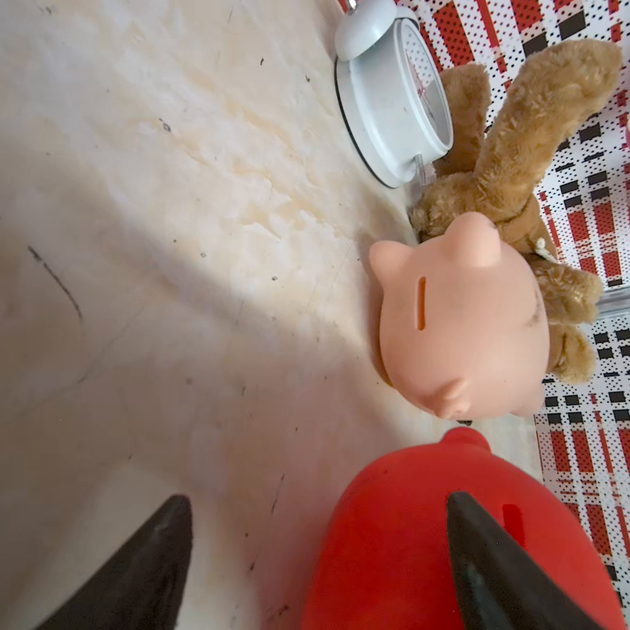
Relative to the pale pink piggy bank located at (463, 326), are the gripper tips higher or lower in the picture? lower
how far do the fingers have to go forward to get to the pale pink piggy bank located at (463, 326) 0.103 meters
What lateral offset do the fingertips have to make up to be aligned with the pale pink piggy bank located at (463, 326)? right: 0.078 meters
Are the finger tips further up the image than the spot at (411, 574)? yes
